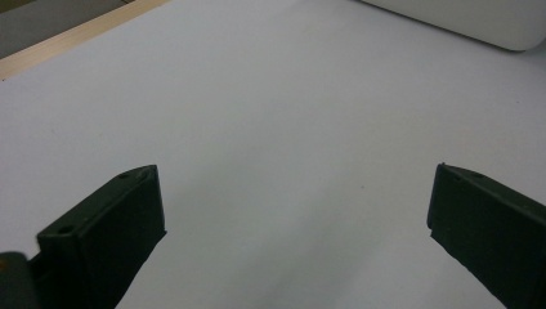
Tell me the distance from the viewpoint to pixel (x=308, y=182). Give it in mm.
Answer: Its depth is about 204mm.
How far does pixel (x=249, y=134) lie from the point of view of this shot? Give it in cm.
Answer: I'd say 23.4cm.
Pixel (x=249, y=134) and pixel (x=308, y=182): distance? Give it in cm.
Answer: It's about 6.6cm.
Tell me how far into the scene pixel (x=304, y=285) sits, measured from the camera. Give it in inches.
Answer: Pixel (x=304, y=285) sits about 6.4in away.
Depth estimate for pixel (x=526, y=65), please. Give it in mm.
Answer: About 264mm from the camera.
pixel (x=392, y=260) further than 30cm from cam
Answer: No
